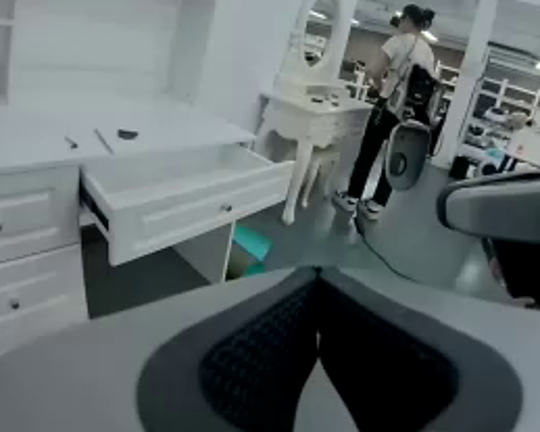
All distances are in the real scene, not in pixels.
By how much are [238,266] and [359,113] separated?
1.387 meters

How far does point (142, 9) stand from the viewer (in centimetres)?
108.5

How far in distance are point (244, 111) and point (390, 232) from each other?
4.698ft

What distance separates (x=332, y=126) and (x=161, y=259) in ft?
4.160

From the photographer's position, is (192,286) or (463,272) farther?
(463,272)

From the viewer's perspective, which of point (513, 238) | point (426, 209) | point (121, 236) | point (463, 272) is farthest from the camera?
point (426, 209)

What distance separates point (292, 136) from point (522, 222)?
1832 millimetres

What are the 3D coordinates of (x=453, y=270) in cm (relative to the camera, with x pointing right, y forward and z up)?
(124.9, 205.8, -43.9)

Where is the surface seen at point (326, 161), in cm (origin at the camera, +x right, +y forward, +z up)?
(39.5, 219.5, 37.3)

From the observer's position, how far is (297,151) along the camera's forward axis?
6.305ft

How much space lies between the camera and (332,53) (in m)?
2.282

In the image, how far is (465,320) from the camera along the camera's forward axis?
0.070 m

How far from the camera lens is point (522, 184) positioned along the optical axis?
0.474 feet

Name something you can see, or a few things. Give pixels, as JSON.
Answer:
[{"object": "open drawer", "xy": [178, 188]}]

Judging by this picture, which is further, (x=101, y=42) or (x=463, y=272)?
(x=463, y=272)

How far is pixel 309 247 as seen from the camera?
6.683 ft

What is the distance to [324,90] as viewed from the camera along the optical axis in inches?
85.22

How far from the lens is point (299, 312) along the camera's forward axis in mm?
105
